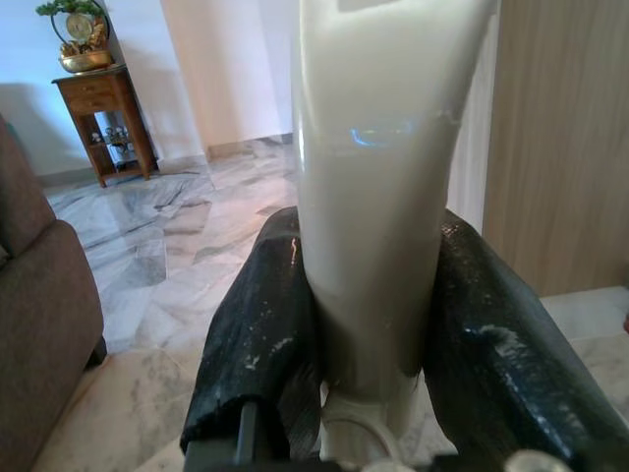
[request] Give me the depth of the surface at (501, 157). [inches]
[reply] Approx. 36.2 in
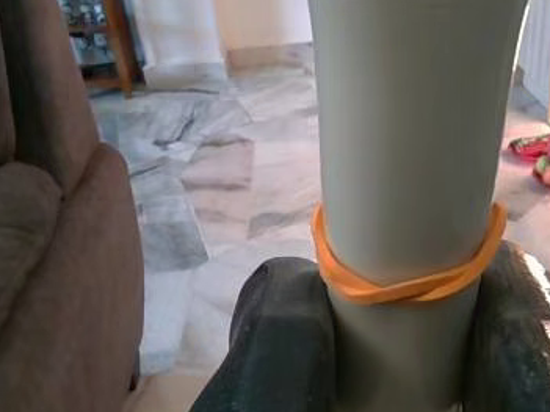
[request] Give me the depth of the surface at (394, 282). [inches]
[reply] Approx. 2.8 in
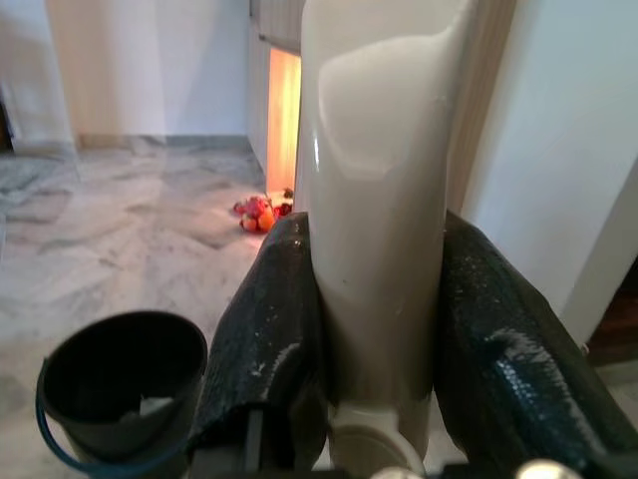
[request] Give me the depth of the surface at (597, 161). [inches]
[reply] Approx. 33.3 in
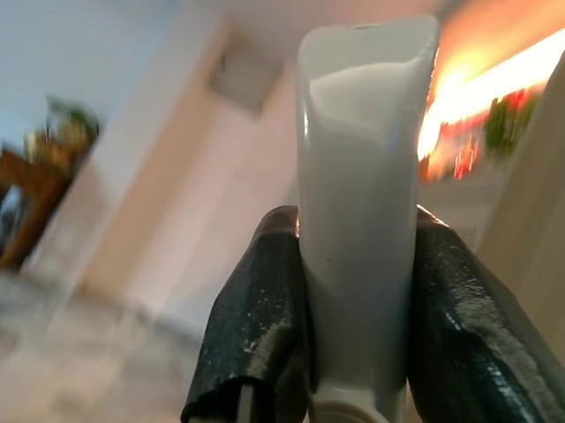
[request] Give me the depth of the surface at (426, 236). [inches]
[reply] Approx. 2.5 in
